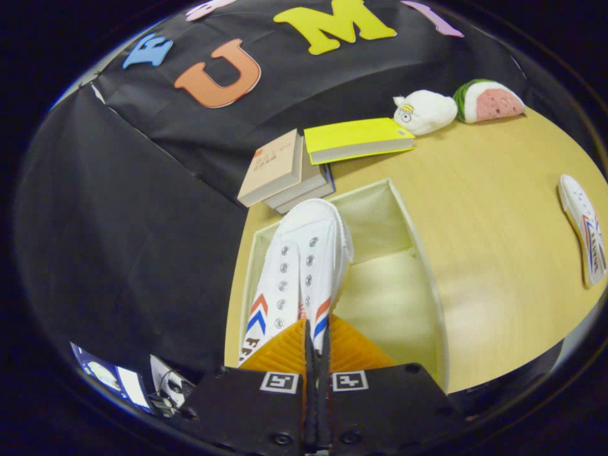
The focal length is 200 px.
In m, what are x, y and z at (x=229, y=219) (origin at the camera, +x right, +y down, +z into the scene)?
(-0.363, -0.049, 0.949)

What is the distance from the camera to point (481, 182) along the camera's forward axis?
0.285 metres

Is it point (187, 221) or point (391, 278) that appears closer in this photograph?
point (391, 278)

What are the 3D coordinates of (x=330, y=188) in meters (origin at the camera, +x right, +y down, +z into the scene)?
(0.062, -0.109, 0.477)

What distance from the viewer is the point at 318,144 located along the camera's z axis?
0.425m

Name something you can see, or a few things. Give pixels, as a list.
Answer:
- table (495, 190)
- open box (413, 253)
- white shoe (299, 266)

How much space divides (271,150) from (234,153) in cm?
34.7

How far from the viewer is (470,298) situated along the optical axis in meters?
0.209

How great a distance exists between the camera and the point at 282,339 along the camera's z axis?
0.347ft

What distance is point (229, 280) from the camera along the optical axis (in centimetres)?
86.3

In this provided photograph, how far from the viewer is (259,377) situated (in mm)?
59

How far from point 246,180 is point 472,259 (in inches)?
21.04

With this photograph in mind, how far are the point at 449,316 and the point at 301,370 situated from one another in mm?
267

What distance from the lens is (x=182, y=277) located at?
2.288 ft

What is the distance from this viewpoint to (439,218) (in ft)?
1.025

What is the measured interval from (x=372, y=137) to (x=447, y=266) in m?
0.353

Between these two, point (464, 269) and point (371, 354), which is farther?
point (464, 269)

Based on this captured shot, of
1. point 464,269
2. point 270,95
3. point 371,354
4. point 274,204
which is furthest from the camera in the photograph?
point 270,95
